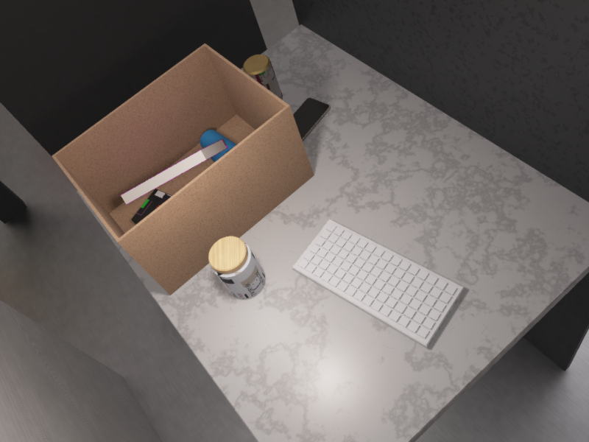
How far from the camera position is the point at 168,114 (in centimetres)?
125.8

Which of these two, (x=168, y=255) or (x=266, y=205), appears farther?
(x=266, y=205)

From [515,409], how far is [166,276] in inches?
44.04

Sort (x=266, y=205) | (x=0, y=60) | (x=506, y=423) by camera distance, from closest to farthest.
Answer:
(x=266, y=205), (x=0, y=60), (x=506, y=423)

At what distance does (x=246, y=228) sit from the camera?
3.894ft

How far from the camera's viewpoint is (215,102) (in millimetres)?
1323

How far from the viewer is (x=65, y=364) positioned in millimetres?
1537

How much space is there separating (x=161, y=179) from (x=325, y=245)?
35.5 centimetres

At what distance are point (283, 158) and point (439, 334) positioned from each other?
45.1cm

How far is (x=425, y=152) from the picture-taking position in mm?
1193

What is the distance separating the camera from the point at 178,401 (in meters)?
1.885

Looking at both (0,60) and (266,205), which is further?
(0,60)

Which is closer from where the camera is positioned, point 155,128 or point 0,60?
point 155,128

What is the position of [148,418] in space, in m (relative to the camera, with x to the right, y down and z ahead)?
(-0.490, 0.660, 1.877)

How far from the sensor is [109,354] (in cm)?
204.5

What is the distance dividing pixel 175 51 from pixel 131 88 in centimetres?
17.3

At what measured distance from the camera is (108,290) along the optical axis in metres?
2.200

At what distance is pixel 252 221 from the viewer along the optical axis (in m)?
1.185

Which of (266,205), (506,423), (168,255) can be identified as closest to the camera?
(168,255)

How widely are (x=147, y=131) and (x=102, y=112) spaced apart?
0.491 metres

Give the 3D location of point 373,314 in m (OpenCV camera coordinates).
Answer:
(0.143, 0.168, 1.012)

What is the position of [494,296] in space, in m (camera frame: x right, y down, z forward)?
(0.353, 0.133, 0.990)

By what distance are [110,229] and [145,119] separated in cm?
33.1
